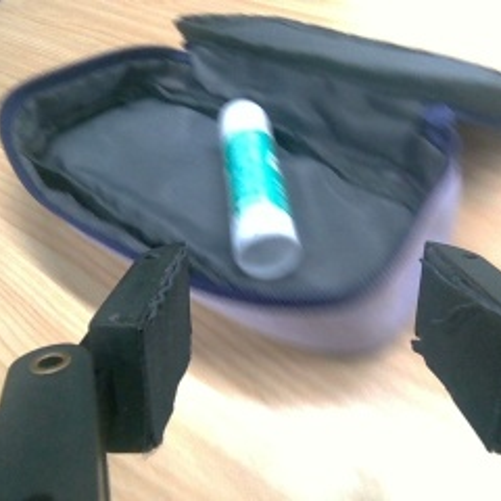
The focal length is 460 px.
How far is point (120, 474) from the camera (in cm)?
14.7
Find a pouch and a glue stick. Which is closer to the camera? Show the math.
Pouch: pixel (109, 128), depth ≈ 26.2 cm
Glue stick: pixel (266, 245), depth ≈ 17.1 cm
Comparison: 17.1 < 26.2
Answer: glue stick
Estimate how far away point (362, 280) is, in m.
0.176
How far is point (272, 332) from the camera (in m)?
0.177
